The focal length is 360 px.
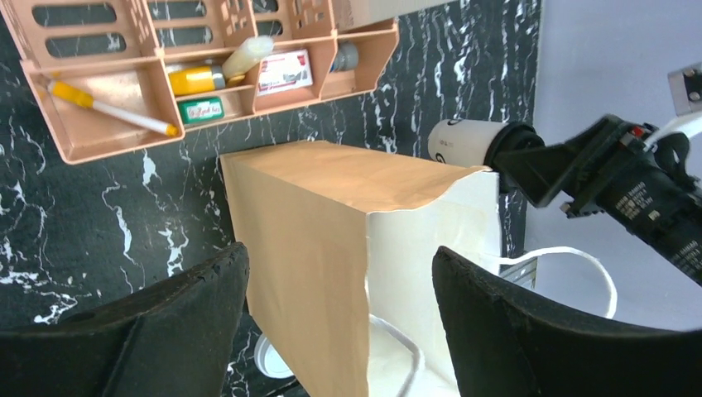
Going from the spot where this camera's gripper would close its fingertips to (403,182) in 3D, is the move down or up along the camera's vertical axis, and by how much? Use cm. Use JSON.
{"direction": "up", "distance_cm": 3.0}

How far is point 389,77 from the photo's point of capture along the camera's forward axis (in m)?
0.506

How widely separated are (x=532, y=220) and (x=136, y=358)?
0.913 meters

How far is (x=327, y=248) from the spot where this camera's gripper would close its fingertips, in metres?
0.075

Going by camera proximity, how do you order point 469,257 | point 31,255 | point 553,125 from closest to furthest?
point 469,257, point 31,255, point 553,125

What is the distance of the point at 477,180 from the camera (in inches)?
9.60

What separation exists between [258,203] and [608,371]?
11.36 inches

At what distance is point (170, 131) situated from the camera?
0.292 metres

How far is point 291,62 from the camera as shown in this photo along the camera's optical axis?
14.83 inches

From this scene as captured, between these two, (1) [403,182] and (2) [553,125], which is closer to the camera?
(1) [403,182]

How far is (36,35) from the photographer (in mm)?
287

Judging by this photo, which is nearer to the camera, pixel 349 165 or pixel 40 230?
pixel 349 165

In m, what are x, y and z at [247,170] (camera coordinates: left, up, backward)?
(0.088, 0.028, -0.323)

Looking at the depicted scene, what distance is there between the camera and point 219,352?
113 mm

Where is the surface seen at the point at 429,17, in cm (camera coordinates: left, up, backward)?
(-12.5, 27.1, -52.3)

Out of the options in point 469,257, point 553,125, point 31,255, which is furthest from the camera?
point 553,125

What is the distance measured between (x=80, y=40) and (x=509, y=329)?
386 millimetres

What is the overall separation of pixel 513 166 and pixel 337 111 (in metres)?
0.225

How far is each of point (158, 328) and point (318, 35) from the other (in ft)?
1.149

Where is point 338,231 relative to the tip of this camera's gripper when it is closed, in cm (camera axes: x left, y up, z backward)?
(0.1, 0.0, -5.7)

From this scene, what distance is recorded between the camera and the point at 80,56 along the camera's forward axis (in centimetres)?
30.7

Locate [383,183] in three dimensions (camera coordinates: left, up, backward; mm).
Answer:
(-26, 12, -235)

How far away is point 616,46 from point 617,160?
0.487 m

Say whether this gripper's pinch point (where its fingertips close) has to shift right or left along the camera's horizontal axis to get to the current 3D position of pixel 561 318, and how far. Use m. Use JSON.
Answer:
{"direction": "right", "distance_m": 0.045}

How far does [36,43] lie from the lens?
28.8 cm

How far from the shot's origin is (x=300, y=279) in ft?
0.890
